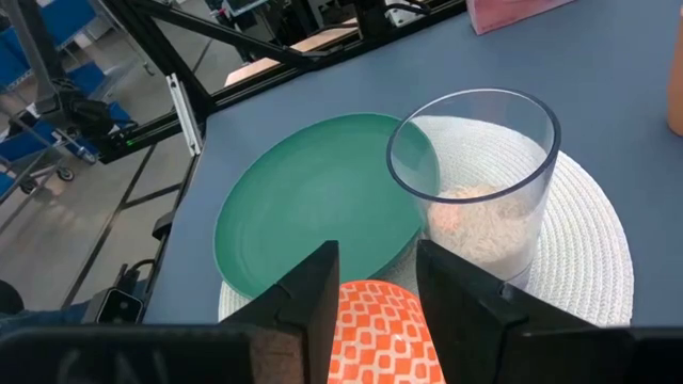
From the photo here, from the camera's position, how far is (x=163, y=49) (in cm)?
58.2

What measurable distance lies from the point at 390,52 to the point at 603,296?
0.469 metres

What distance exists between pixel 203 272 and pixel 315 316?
37.8 cm

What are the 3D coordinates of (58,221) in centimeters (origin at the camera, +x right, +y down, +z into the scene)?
(-239.7, 23.0, 286.4)

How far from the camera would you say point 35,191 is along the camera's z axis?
3398 millimetres

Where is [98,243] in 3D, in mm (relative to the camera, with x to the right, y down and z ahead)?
(-1677, 341, 2338)

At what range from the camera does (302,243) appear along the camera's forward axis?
358 millimetres

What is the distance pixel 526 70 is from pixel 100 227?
292.8 centimetres

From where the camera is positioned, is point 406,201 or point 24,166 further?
point 24,166

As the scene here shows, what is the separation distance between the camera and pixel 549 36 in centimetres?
44.4

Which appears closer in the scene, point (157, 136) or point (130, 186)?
point (157, 136)

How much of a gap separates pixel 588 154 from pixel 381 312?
241 millimetres

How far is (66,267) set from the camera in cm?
234.3

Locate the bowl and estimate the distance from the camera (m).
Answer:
(379, 331), 0.231 m

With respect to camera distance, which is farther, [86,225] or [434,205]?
[86,225]

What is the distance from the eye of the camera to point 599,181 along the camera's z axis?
28.8 centimetres

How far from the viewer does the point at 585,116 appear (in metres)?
0.339

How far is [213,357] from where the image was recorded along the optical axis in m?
0.035
